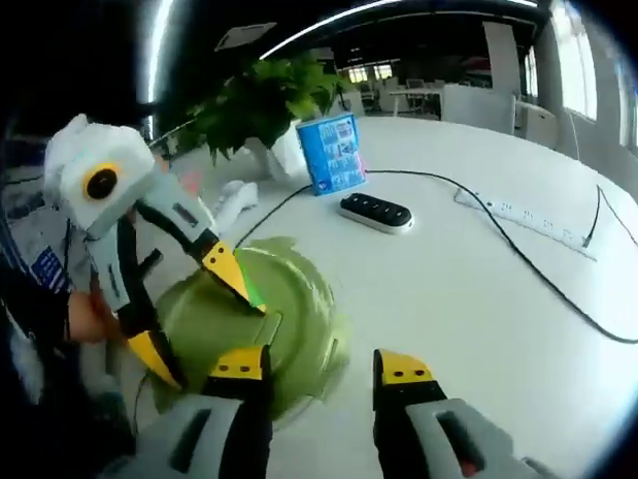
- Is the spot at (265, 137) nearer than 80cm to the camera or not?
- yep
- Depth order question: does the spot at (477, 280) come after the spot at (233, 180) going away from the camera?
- nope
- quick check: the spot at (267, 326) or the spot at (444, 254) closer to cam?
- the spot at (267, 326)
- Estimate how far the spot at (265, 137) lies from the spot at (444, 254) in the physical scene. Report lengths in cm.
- 40.7cm
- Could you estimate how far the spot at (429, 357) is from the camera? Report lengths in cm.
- 14.9cm
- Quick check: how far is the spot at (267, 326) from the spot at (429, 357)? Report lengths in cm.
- 13.6cm
